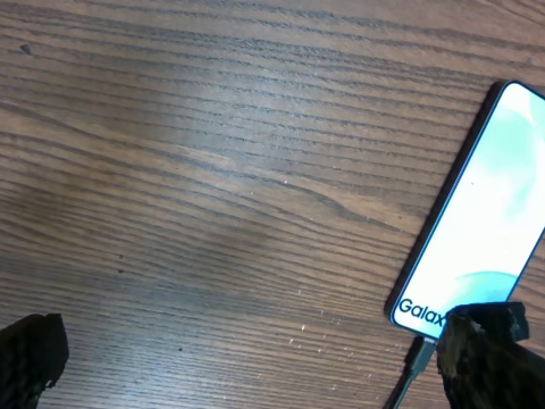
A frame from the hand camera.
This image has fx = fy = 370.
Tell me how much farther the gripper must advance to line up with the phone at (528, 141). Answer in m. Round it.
0.14 m
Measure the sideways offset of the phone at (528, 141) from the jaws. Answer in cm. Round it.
right by 17 cm
